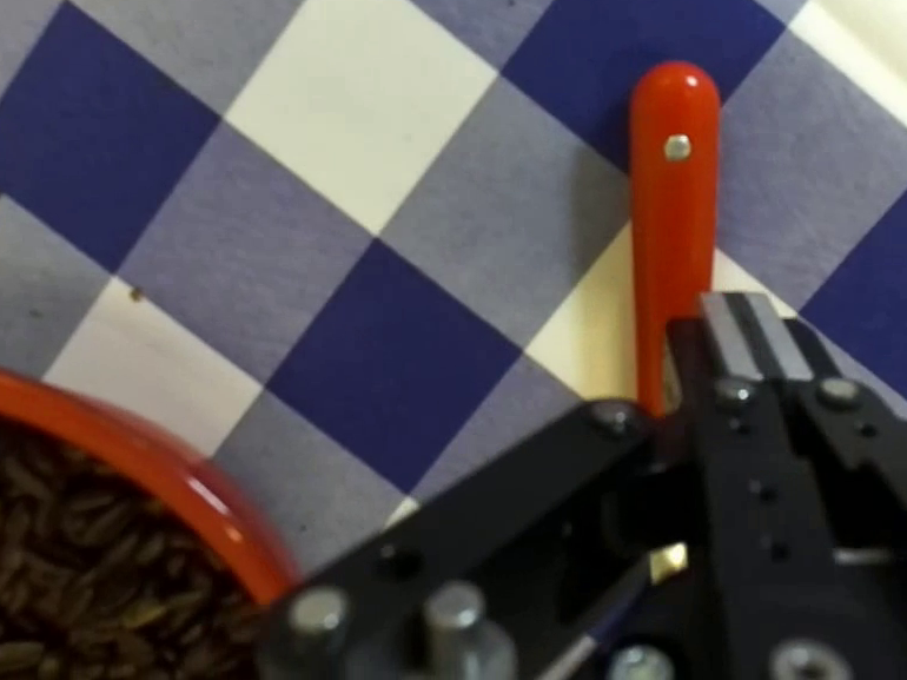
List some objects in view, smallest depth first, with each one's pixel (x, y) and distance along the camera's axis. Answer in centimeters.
- brown coffee bean: [116, 517], 17.5 cm
- brown coffee bean: [144, 612], 18.0 cm

